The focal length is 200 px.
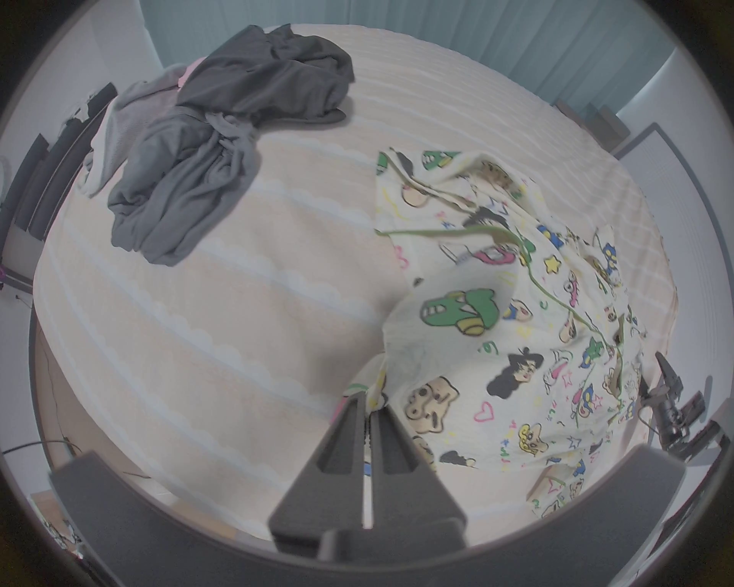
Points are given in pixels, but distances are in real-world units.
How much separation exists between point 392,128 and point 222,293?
0.900ft

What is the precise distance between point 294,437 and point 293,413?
20 mm

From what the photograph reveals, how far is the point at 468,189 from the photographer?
0.166 metres

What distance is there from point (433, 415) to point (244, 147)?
1.003 ft

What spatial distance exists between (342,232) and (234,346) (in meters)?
0.130

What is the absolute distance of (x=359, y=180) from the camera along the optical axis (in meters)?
0.183

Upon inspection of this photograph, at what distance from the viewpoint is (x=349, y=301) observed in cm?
15.4

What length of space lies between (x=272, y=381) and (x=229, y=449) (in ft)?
0.246

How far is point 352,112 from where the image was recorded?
21.3 centimetres

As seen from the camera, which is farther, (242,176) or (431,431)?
(242,176)

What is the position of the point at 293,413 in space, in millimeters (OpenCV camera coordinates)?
(-54, 89, 129)

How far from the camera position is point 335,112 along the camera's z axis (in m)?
0.186

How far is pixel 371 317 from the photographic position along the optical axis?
0.502 feet

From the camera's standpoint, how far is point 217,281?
144 millimetres

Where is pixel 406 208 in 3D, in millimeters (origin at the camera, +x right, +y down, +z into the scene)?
(39, -81, 179)

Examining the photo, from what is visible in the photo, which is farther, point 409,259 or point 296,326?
point 409,259

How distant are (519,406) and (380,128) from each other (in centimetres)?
35.5

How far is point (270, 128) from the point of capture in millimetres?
190

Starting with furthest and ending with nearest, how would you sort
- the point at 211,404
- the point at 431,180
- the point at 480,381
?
the point at 431,180 → the point at 480,381 → the point at 211,404

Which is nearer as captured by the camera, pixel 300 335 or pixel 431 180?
pixel 300 335

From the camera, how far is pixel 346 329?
14.9cm

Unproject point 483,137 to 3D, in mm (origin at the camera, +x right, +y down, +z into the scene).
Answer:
(191, -254, 239)

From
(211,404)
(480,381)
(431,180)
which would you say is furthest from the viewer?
(431,180)
